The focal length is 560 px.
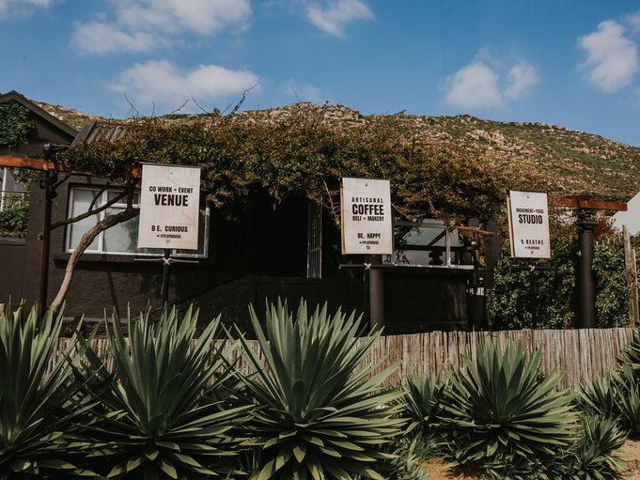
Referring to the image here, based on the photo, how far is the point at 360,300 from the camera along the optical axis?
11533 millimetres

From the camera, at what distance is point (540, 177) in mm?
10466

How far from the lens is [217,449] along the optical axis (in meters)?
4.21

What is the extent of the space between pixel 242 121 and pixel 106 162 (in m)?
2.52

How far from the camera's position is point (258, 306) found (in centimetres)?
1077

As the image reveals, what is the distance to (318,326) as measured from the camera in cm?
483

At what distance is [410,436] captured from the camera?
5.79 metres

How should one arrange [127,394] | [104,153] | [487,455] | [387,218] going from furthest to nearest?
[104,153] > [387,218] > [487,455] > [127,394]

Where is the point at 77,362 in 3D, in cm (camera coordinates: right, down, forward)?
(-189, 95, 449)

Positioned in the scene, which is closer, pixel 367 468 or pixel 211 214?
pixel 367 468

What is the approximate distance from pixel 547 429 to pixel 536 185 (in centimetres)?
629

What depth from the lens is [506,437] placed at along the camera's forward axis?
5264 millimetres

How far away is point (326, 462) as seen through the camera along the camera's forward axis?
4.35 metres

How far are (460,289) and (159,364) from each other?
30.8ft

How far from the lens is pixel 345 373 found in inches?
180

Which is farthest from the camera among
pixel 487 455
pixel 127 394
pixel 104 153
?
pixel 104 153

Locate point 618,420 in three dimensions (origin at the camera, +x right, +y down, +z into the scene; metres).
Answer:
(3.62, 2.19, 6.57)

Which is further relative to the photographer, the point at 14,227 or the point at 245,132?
the point at 14,227

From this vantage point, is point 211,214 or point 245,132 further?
point 211,214

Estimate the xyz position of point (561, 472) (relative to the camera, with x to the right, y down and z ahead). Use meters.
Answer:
(2.31, 2.23, 5.21)

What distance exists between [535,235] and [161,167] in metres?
5.88

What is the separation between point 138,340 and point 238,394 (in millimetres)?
901

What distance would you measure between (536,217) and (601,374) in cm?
267
